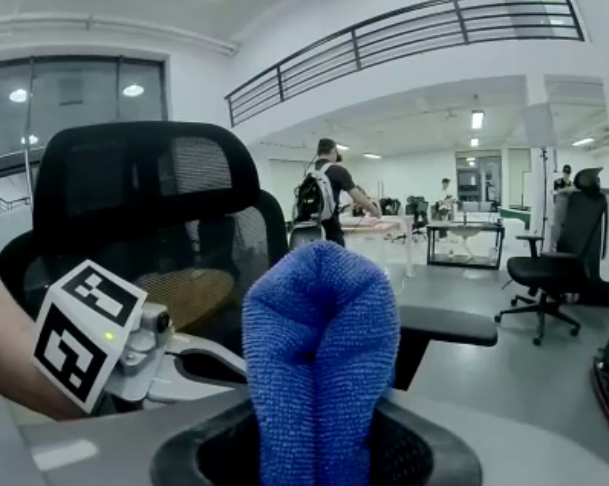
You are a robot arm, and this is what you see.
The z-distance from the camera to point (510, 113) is 125 inches.
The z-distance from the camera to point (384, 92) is 113 inches.
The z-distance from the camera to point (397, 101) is 122 inches.
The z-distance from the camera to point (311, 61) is 138 inches.
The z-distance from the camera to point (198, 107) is 175 inches.
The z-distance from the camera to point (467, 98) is 111 inches.
